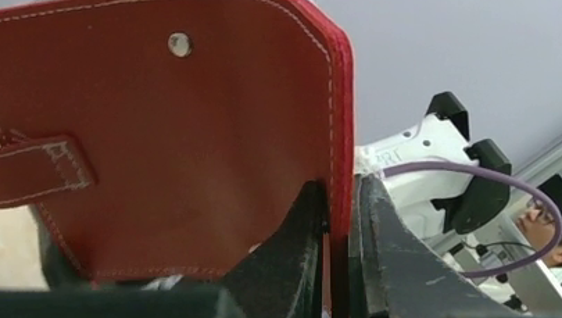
Prompt: Give me the depth of the surface at 297,161.
A: 7.9 cm
B: 16.2 cm
Response: B

Prompt: closest to cam between the surface at 385,296 and the surface at 63,252?
A: the surface at 385,296
B: the surface at 63,252
Response: A

Prompt: Compare the depth of the surface at 328,215 and the surface at 153,264; which is closer to the camera?
A: the surface at 328,215
B: the surface at 153,264
Response: A

Prompt: Tell me the distance from the viewpoint to the surface at 42,170.
A: 20.3 cm
B: 37.7 cm
Response: A

Prompt: distance camera the surface at 22,113
A: 19.6 cm
B: 9.4 cm
Response: A

